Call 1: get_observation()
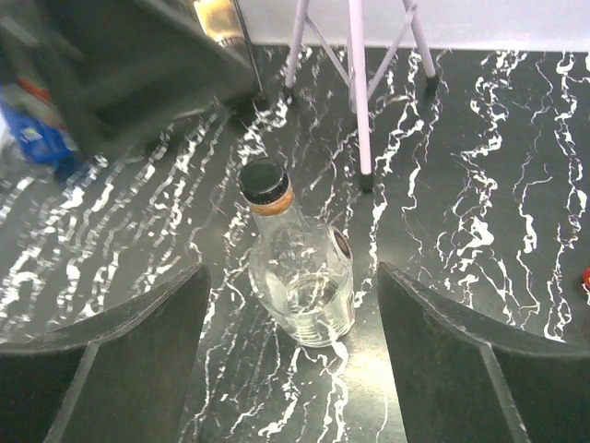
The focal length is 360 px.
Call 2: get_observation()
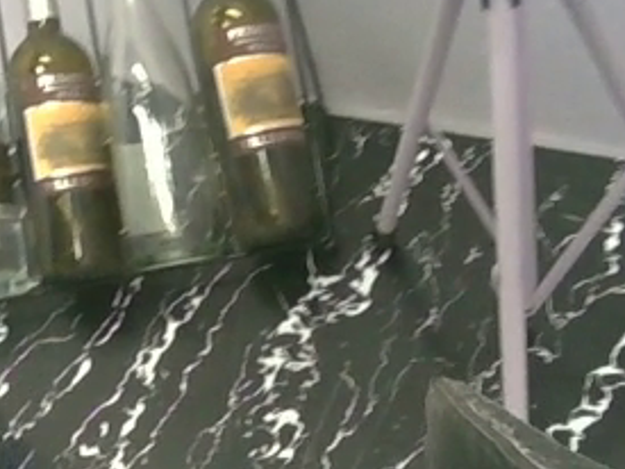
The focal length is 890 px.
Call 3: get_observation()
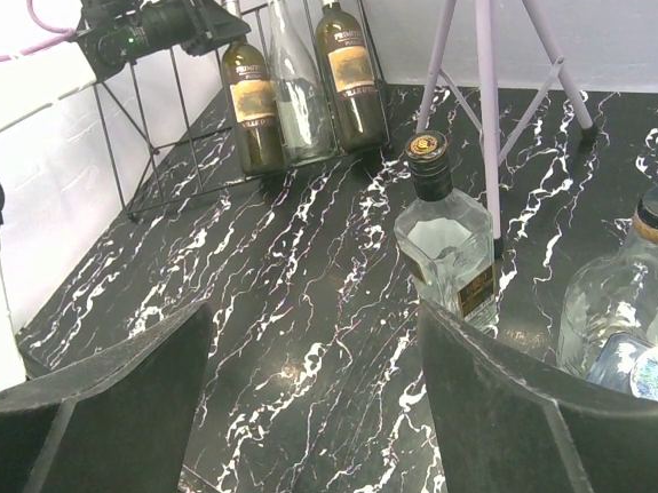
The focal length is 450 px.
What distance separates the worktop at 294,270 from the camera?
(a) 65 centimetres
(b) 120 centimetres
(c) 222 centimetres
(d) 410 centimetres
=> a
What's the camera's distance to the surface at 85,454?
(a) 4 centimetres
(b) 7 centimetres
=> b
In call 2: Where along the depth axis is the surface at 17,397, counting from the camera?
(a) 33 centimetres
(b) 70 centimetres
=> b
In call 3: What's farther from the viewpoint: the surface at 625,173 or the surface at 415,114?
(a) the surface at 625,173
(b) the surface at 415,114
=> b
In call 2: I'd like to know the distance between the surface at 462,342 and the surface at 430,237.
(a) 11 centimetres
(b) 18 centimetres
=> a
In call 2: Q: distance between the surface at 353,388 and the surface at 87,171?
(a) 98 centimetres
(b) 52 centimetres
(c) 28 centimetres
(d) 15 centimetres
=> c
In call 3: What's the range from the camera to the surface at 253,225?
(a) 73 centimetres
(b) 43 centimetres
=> a
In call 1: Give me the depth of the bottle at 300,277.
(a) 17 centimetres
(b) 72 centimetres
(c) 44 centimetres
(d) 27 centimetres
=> d
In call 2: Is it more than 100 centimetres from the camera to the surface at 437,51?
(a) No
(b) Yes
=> a
